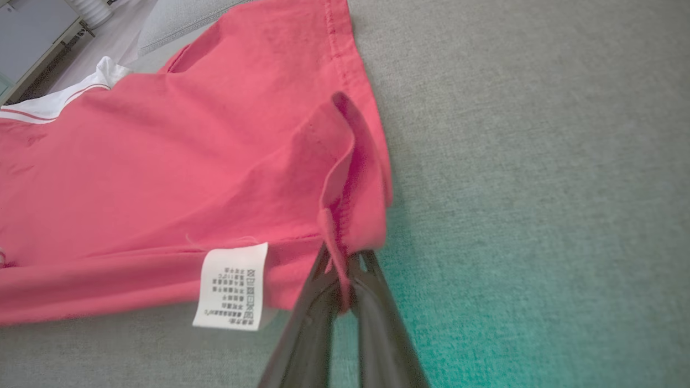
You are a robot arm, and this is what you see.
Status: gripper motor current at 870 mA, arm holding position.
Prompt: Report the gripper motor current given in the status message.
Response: The gripper motor current is 870 mA.

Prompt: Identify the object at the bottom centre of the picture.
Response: dark gripper fingers

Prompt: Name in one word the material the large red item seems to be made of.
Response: Fabric

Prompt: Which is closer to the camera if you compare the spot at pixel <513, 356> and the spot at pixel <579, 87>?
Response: The spot at pixel <513, 356> is closer.

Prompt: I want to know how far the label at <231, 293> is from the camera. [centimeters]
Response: 10.2 centimeters from the camera.

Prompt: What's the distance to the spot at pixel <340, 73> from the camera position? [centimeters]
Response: Around 17.6 centimeters.

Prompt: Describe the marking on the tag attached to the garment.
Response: rows of small dark printed text

